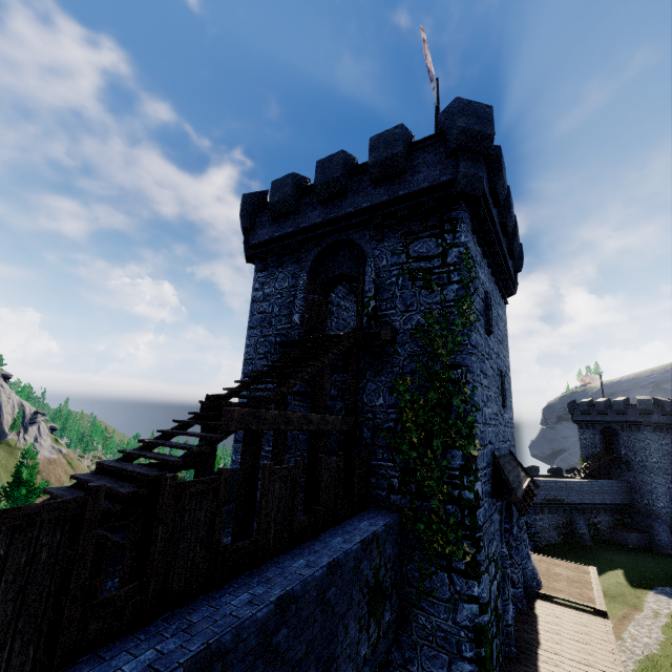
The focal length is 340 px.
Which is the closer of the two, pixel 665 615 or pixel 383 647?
pixel 383 647

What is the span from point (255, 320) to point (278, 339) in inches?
72.5

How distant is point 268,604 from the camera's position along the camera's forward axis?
471cm

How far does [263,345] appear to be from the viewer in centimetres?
1467

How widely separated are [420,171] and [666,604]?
36.7 m

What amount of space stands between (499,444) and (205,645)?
1168 centimetres

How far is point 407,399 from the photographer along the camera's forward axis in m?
10.4

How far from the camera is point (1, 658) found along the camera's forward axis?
2998mm

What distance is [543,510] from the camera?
3969 centimetres

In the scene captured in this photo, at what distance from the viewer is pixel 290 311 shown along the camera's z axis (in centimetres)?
1426

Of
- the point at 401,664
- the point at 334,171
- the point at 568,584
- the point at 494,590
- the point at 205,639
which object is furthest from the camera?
the point at 568,584

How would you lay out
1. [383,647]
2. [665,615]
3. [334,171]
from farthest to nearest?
[665,615], [334,171], [383,647]

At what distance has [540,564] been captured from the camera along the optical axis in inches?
665

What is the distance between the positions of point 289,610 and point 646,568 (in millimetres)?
44682

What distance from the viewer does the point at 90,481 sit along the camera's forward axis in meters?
5.24

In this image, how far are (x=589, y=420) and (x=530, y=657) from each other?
160 ft

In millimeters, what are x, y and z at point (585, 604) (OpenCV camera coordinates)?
(9718, 10455, 13094)

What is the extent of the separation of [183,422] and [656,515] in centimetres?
5557

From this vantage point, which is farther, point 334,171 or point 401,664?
point 334,171

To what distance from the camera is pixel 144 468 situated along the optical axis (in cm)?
546

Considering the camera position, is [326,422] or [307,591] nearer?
[307,591]

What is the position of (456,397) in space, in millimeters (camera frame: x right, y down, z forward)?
(3489, 1782, 9750)

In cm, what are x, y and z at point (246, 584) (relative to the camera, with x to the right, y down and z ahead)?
(-139, 386, 522)
